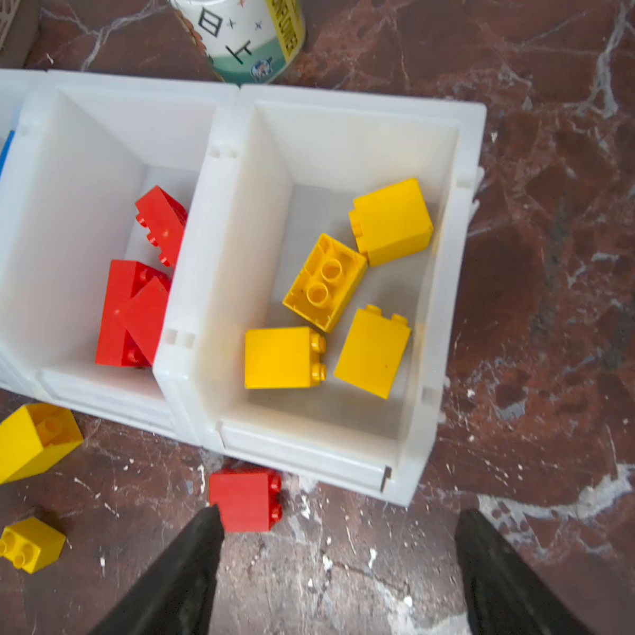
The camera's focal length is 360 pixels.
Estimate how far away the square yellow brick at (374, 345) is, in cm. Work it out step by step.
Physical size ≈ 3.8 cm
Edges: (360, 387), (385, 318)
Size in the image = √((385 − 360)² + (387 − 318)²) = 73 px
Distance = focal length × physical size ÷ size in the image = 360 × 3.8 ÷ 73 = 18.7 cm
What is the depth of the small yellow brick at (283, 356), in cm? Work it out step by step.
Physical size ≈ 4.3 cm
Edges: (245, 358), (319, 356)
Size in the image = √((319 − 245)² + (358 − 356)²) = 74 px
Distance = focal length × physical size ÷ size in the image = 360 × 4.3 ÷ 74 = 20.9 cm
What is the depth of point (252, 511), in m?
0.22
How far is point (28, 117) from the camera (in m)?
0.20
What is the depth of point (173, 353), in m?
0.17
